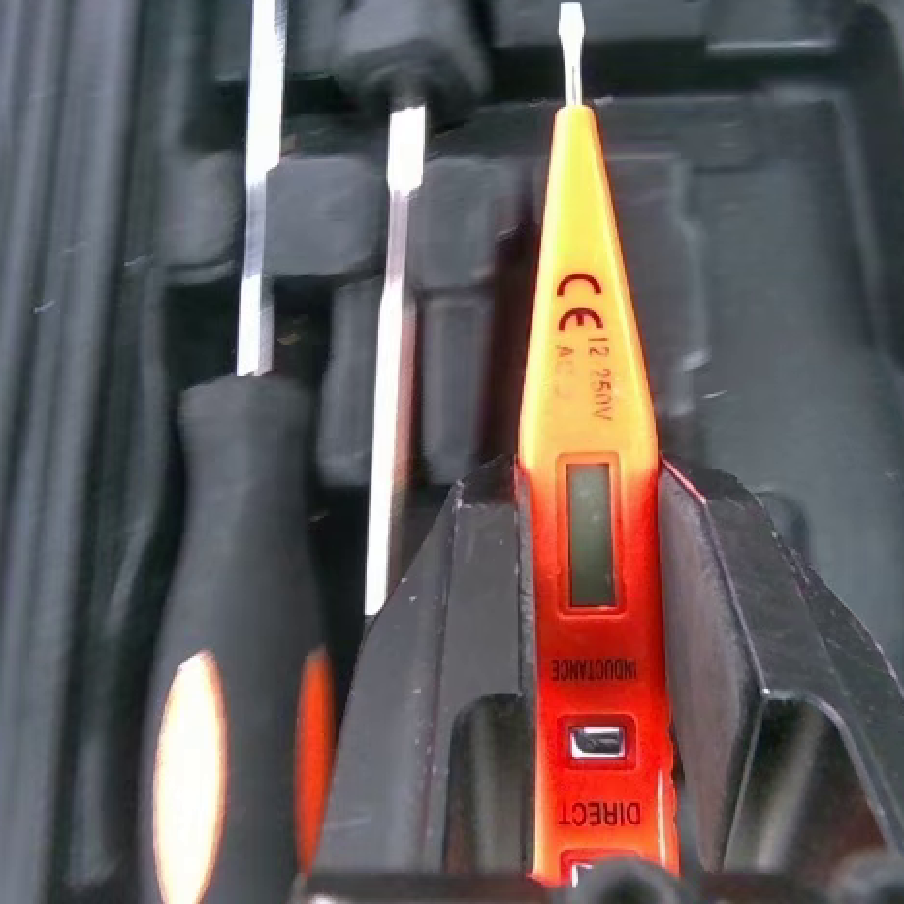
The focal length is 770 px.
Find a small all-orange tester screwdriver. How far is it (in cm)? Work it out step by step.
Pixel: (588, 452)
Endpoints: (521, 446), (657, 440)
Size in the image = sqrt((657 - 521)**2 + (446 - 440)**2) = 136 px
Physical size ~ 1.6 cm
Depth = focal length * physical size / size in the image = 770 * 1.6 / 136 = 9.1 cm
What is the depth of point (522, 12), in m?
0.12
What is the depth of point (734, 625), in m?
0.06
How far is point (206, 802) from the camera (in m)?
0.09
